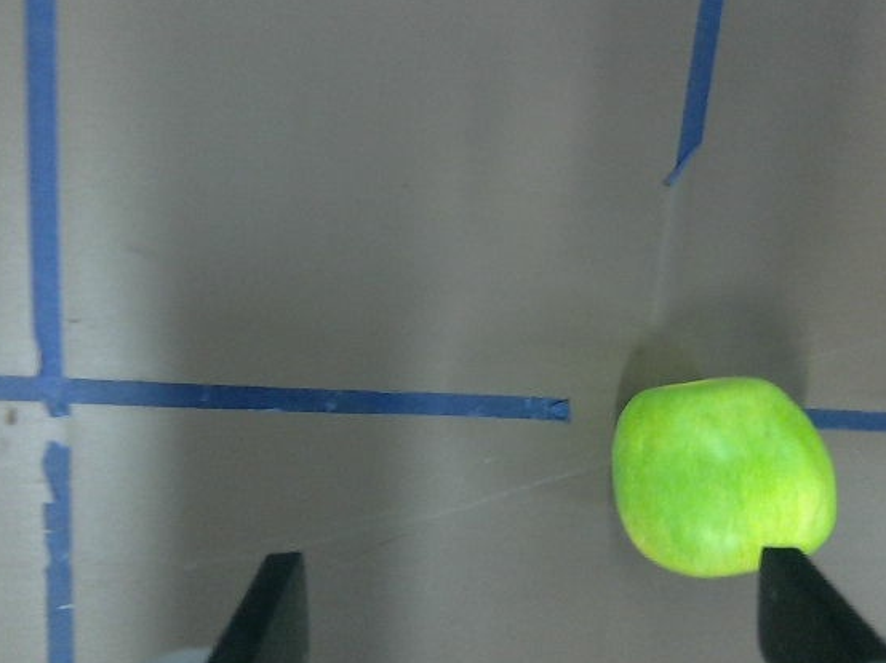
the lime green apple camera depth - 28.0cm.
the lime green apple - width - 8.5cm.
